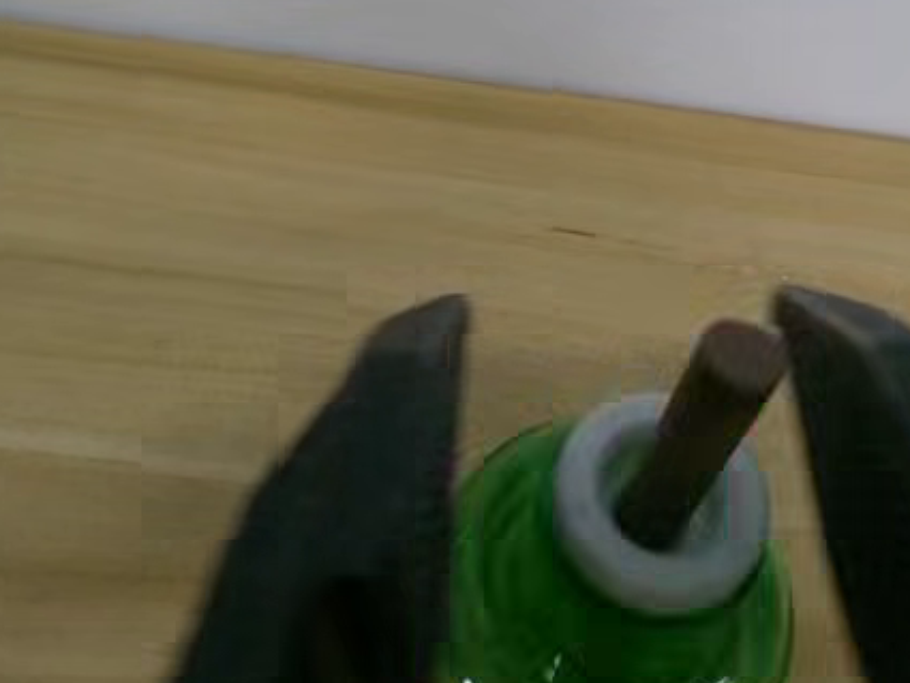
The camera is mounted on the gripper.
The actual length of the brown wick at 696,425 is close to 0.024 m.
Seen from the camera, the little green bottle at 619,615 lies at a depth of 0.080 m.
